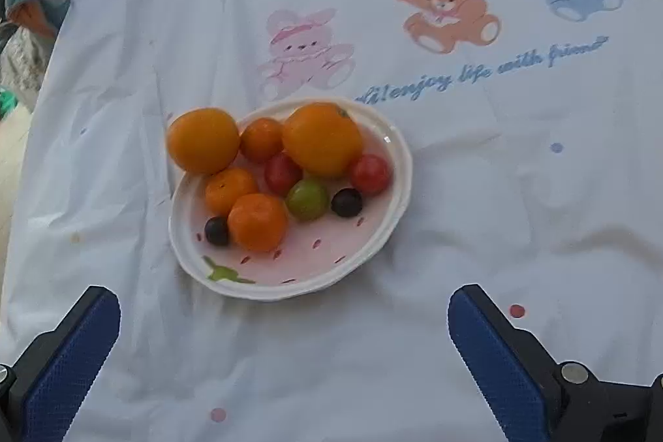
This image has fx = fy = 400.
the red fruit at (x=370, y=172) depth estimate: 28.6 cm
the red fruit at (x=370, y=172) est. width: 3.0 cm
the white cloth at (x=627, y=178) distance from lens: 21.2 cm
